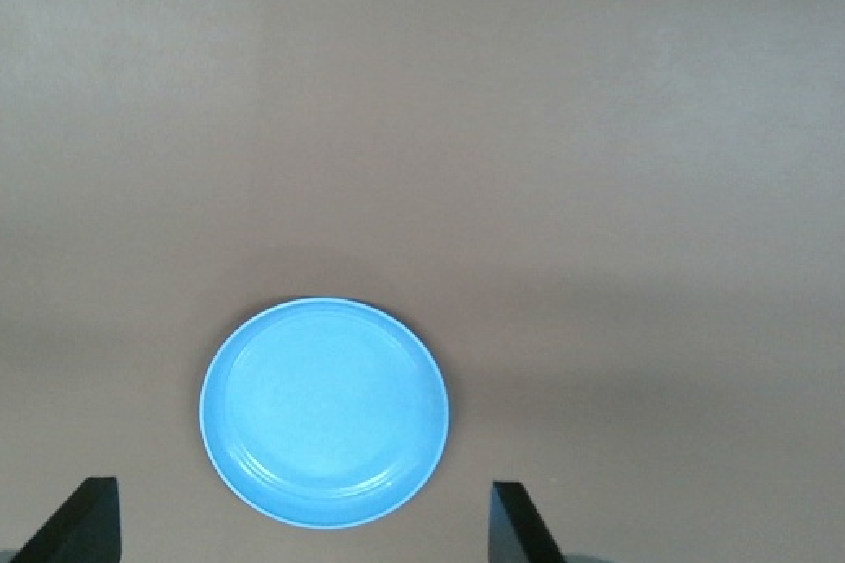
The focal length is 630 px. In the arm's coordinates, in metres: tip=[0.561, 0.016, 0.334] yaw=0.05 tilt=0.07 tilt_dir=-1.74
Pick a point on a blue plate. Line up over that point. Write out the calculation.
Blue plate: at (324, 405)
Spot straight below the gripper: (341, 262)
Gap right in the image ≈ -0.014 m
Gap up in the image ≈ -0.117 m
Image right, in the arm's axes = (cos(yaw), sin(yaw)) = (cos(0.05), sin(0.05)) = (0.999, 0.050)
Image up, in the arm's axes = (-sin(yaw), cos(yaw)) = (-0.050, 0.999)
Move = gap right × image right + gap up × image up = -0.014 × (0.999, 0.050) + (-0.117) × (-0.050, 0.999) = (-0.008, -0.118) m
Goal = tip + move = (0.561, 0.016) + (-0.008, -0.118) = (0.553, -0.102) m
Distance to move = √((-0.008)² + (-0.118)²) = 0.118 m
Lined up before the move (within 0.02 m)? 0.118 ≥ 0.02, so no
